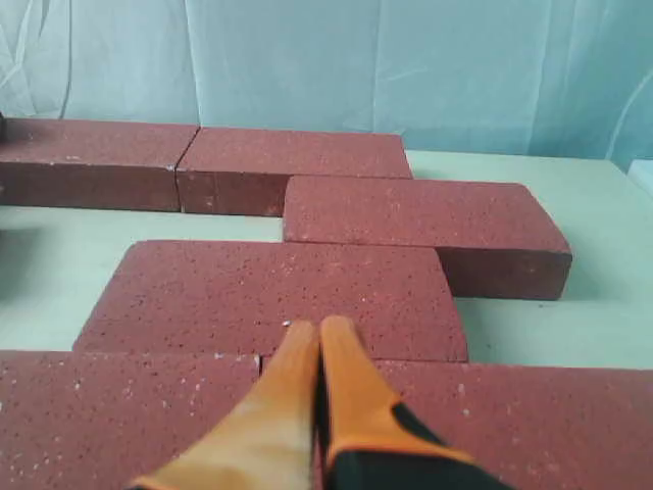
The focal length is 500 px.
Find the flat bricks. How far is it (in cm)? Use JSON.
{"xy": [277, 291], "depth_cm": 34.7}
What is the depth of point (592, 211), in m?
0.56
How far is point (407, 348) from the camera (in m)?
0.31
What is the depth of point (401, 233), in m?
0.41
